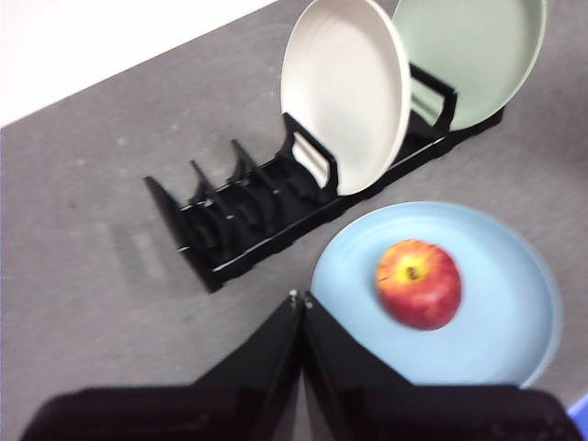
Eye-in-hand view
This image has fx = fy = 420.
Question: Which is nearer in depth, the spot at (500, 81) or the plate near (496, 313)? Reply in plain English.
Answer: Weighing the spot at (500, 81) against the plate near (496, 313) for camera distance, the nearer is the plate near (496, 313).

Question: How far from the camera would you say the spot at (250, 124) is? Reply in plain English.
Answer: In this image, the depth of the spot at (250, 124) is roughly 23.7 inches.

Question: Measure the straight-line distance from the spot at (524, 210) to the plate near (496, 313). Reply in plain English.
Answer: From the spot at (524, 210) to the plate near (496, 313) it is 5.0 inches.

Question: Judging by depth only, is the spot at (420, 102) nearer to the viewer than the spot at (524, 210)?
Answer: no

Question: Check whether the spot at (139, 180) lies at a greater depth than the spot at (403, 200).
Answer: yes

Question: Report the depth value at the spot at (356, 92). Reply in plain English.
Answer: Relative to the camera, the spot at (356, 92) sits at a depth of 17.0 inches.

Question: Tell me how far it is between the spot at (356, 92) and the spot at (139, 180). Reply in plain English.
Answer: A string stretched from the spot at (356, 92) to the spot at (139, 180) would measure 12.3 inches.

